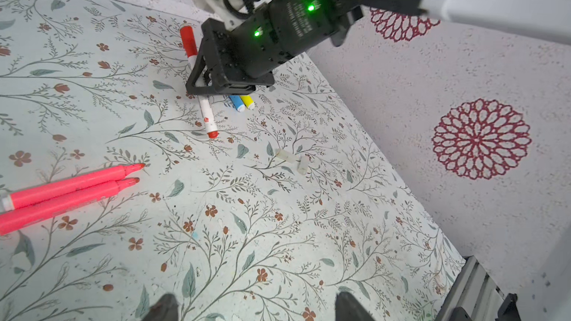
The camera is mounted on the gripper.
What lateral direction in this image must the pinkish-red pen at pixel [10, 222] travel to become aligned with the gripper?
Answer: Right.
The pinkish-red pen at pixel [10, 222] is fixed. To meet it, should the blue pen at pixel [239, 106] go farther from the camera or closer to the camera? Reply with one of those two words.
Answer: Closer.
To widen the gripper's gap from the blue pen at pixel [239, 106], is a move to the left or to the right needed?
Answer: Right.
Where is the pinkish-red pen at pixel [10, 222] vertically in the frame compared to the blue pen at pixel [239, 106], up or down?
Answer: Down.
